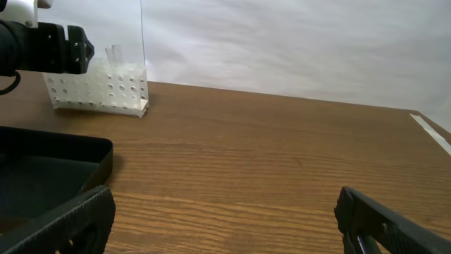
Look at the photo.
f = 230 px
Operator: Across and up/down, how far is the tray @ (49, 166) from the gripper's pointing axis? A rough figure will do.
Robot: In the tool frame, pointing the fingers straight at the tray @ (49, 166) calls for a shift of 25 centimeters to the left and 13 centimeters down.
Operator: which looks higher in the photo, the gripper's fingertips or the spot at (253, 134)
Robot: The spot at (253, 134) is higher in the photo.
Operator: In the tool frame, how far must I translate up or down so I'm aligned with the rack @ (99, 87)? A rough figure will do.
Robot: The up/down move of the end effector in its own frame that lines it up with the rack @ (99, 87) is 6 centimeters down.
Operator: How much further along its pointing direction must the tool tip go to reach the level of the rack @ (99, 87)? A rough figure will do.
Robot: Along where the gripper points, the separation between its tips and the rack @ (99, 87) is 34 centimeters.
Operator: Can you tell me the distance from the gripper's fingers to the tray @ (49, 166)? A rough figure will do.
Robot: The tray @ (49, 166) lies roughly 34 centimeters from the fingertips.
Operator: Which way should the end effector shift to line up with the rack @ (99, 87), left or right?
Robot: Horizontally, the rack @ (99, 87) is offset from the gripper to the left.
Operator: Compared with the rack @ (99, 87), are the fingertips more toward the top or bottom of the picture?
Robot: The fingertips are closer to the bottom edge than the rack @ (99, 87).
